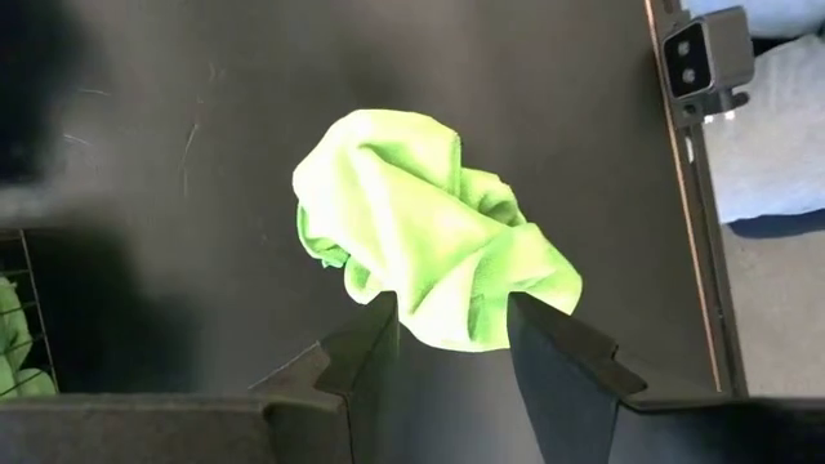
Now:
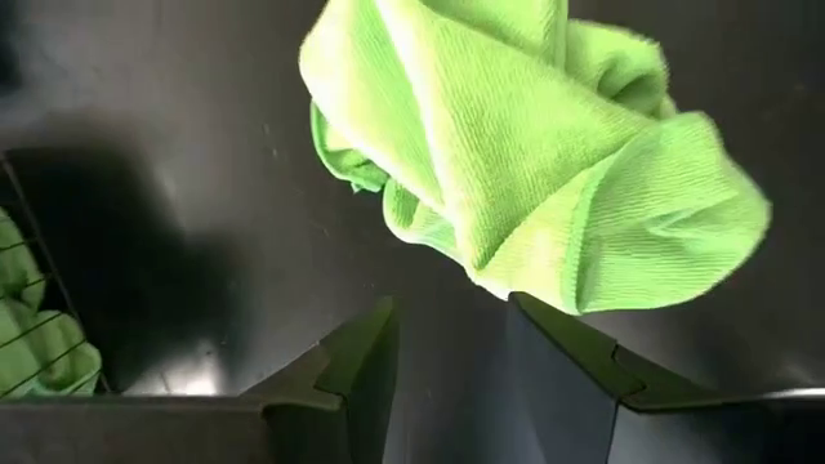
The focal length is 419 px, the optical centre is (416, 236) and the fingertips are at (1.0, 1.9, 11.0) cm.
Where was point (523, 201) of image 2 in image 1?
[437, 272]
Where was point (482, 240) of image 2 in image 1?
[412, 296]
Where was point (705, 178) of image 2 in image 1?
[542, 260]
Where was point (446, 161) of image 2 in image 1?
[391, 248]
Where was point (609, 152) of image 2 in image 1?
[484, 244]
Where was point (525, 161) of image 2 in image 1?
[437, 249]
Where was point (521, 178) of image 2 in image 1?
[435, 259]
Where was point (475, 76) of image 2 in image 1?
[408, 199]
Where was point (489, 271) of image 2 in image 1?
[415, 316]
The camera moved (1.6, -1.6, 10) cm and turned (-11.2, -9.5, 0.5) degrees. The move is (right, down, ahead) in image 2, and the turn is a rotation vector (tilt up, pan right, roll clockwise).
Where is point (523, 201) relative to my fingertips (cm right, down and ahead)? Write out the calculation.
Match in image 1: (437, 272)
Lens distortion: small
With the camera's turn undone = (437, 272) rotated by (11.2, 9.5, -0.5) degrees = (508, 189)
Shift in x = 508 - 523 = -15 px
Pixels from centre = 508 - 416 = 92 px
Depth = (focal length · move right - pixels from centre · move ahead) / shift = (419 · 1.6 - 92 · 10) / (-15) = (670.4 - 920) / (-15) = -249.6 / (-15) = 16.6 cm
Right of the camera = (x - centre x) · depth / focal length = (523 - 416) · 16.6 / 419 = 4.2 cm
Down from the camera = (y - centre y) · depth / focal length = (201 - 236) · 16.6 / 419 = -1.4 cm
Offset = (right, down, depth) - fingertips = (4.2, -1.4, 16.6) - (1.0, 1.9, 11.0) = (3.2, -3.3, 5.6) cm
Would the fingertips close on that exact spot? no
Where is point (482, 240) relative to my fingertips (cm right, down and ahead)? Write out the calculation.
Match in image 1: (412, 296)
Lens distortion: small
With the camera's turn undone = (412, 296) rotated by (11.2, 9.5, -0.5) degrees = (482, 213)
Shift in y = 213 - 240 = -27 px
Pixels from centre = 213 - 236 = -23 px
Depth = (focal length · move down - pixels from centre · move ahead) / shift = (419 · (-1.6) - (-23) · 10) / (-27) = (-670.4 - (-230)) / (-27) = -440.4 / (-27) = 16.3 cm
Right of the camera = (x - centre x) · depth / focal length = (482 - 416) · 16.3 / 419 = 2.6 cm
Down from the camera = (y - centre y) · depth / focal length = (240 - 236) · 16.3 / 419 = 0.2 cm
Offset = (right, down, depth) - fingertips = (2.6, 0.2, 16.3) - (1.0, 1.9, 11.0) = (1.6, -1.7, 5.3) cm
Would the fingertips close on that exact spot? no
